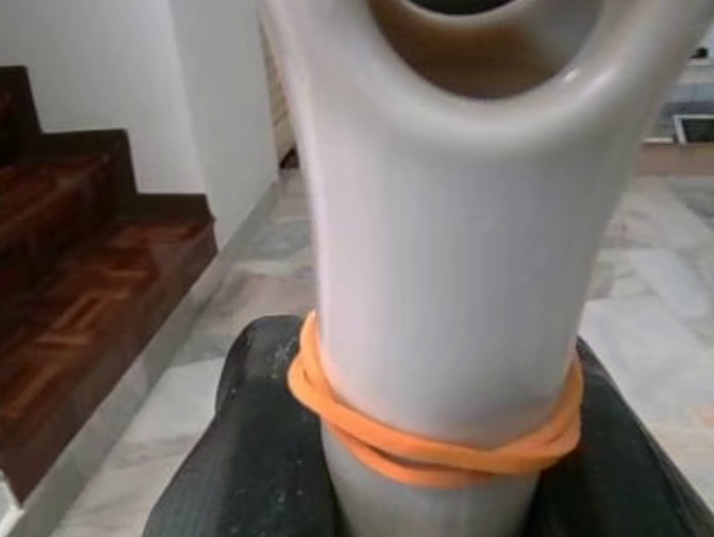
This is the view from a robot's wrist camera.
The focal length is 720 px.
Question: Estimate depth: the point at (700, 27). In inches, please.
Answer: Approx. 2.8 in

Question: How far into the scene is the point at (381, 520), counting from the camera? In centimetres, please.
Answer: Approx. 6.2 cm

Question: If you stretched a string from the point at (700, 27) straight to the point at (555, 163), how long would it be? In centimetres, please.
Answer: Approx. 2.0 cm

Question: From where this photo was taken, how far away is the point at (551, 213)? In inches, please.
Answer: Approx. 2.9 in

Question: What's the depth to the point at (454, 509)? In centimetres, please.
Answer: Approx. 6.1 cm

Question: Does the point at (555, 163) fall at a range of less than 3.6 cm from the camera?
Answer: No

